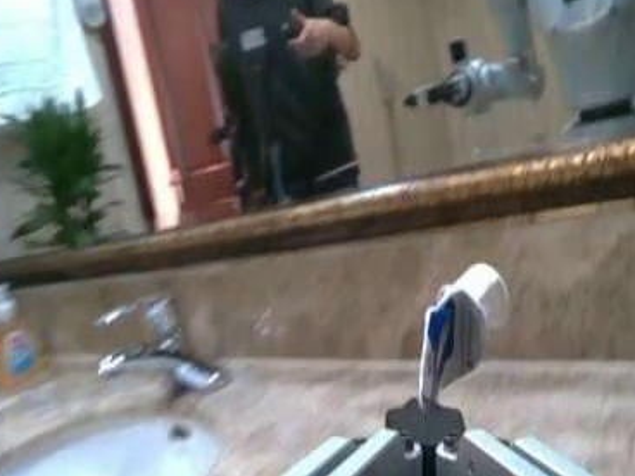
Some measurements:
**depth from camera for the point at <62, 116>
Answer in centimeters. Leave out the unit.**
153.3

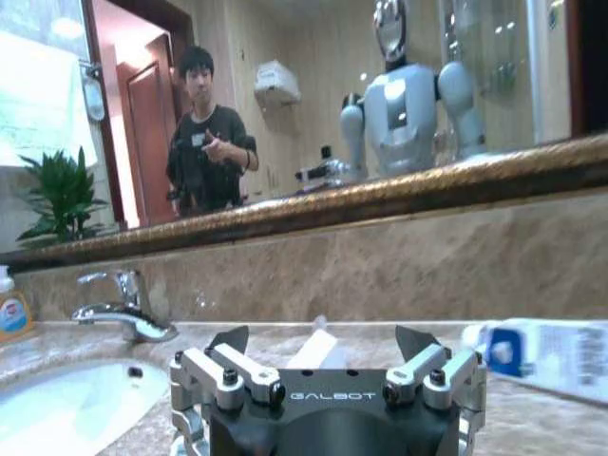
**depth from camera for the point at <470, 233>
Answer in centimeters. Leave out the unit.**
44.6

